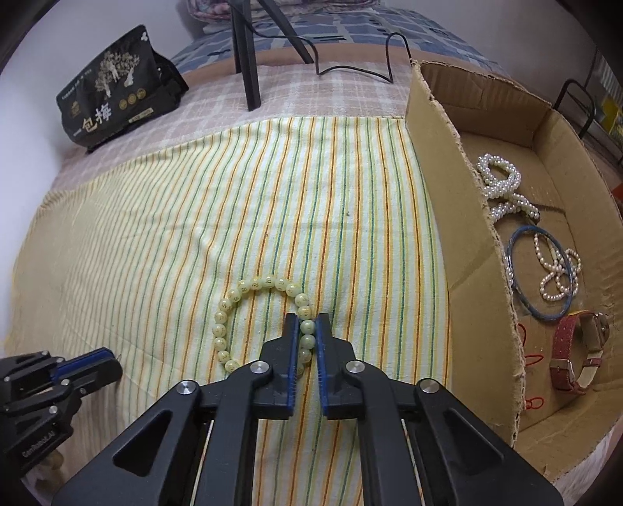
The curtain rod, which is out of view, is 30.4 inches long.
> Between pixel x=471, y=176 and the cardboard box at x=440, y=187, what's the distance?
0.043 m
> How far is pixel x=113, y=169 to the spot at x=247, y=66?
0.204 m
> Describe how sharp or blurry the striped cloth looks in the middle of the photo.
The striped cloth looks reasonably sharp there, with its stripes clearly visible.
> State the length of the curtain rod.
The curtain rod is 30.4 inches long.
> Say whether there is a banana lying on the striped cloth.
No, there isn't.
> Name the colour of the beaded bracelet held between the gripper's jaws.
The beaded bracelet is pale green.
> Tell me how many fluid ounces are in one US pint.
There are 16 US fluid ounces in one US pint.
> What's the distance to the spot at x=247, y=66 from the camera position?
0.192 m
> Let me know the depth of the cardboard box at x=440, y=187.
0.116 m
